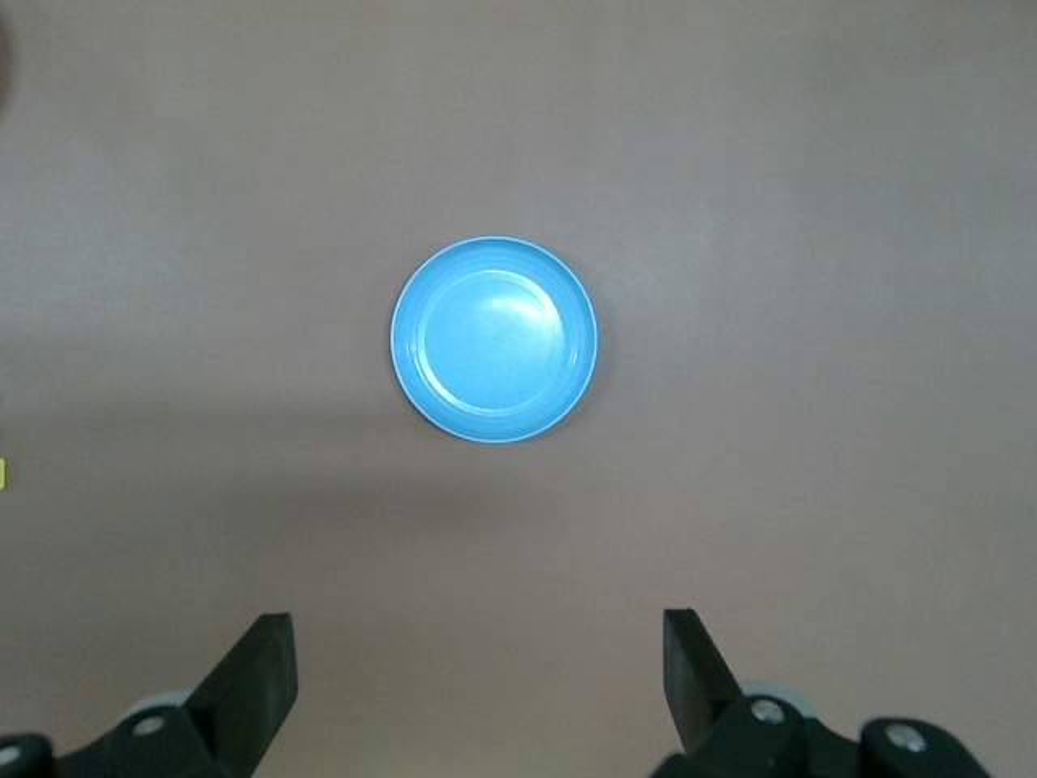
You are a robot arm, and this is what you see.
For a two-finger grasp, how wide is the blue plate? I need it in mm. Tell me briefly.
It measures about 197 millimeters.
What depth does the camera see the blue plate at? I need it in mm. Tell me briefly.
It's roughly 618 millimeters from the lens.
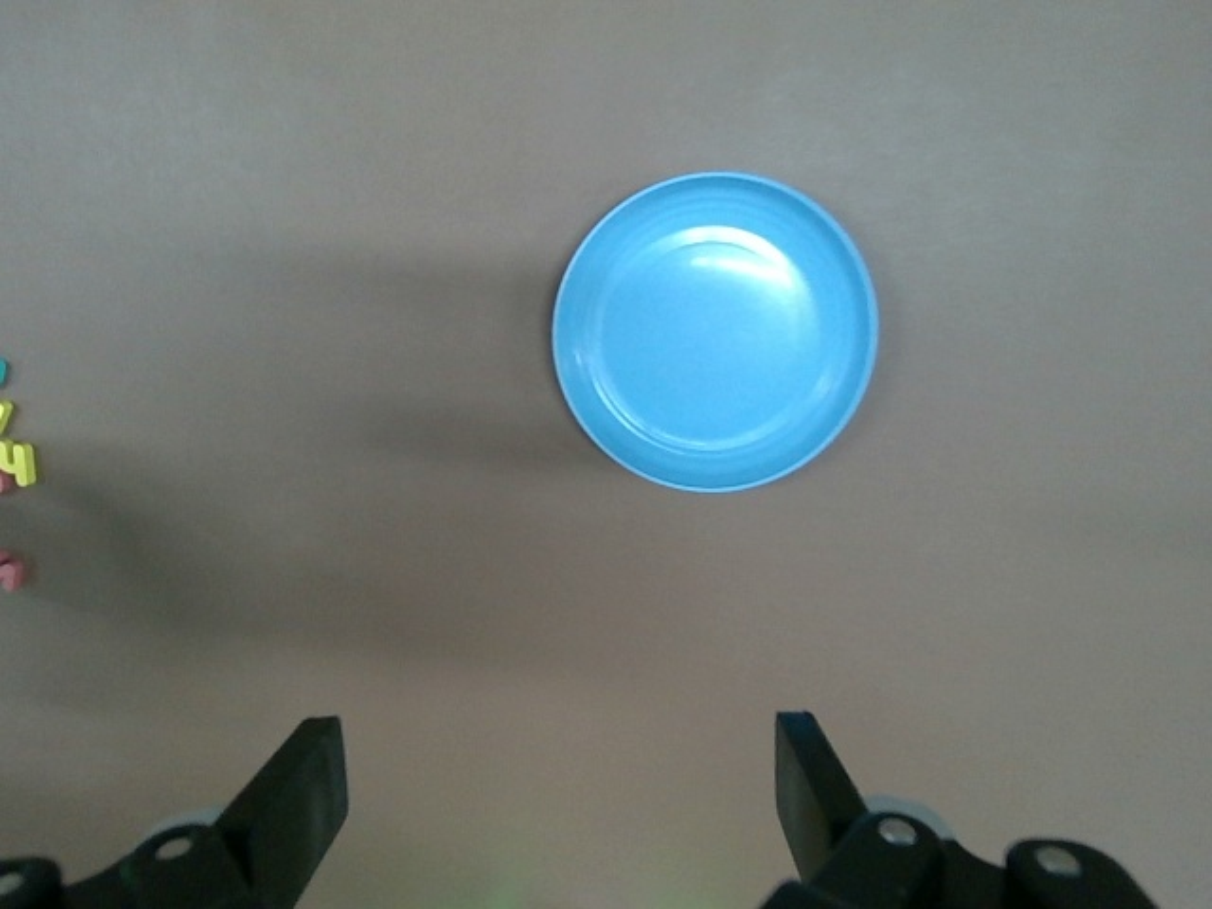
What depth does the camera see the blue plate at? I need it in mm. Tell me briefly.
It's roughly 466 millimeters from the lens.
